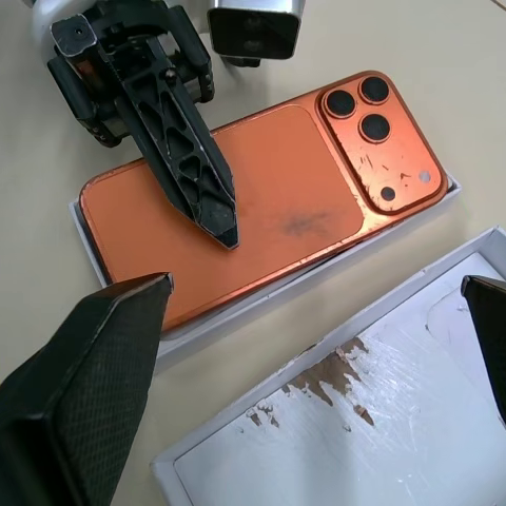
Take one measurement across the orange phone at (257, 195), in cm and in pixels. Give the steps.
Actual size ≈ 16.1 cm
Opposite edges: (102, 267), (415, 123)
Size in the image = √((415 - 102)² + (267 - 123)²) = 345 px
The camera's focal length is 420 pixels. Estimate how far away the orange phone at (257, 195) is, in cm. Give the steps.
Depth = focal length × actual size / size in the image = 420 × 16.1 / 345 = 19.6 cm
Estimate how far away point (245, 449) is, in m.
0.163
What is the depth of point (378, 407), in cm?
17.2
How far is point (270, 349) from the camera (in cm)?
19.5
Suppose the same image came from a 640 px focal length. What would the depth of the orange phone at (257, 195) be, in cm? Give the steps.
Depth = focal length × actual size / size in the image = 640 × 16.1 / 345 = 29.9 cm
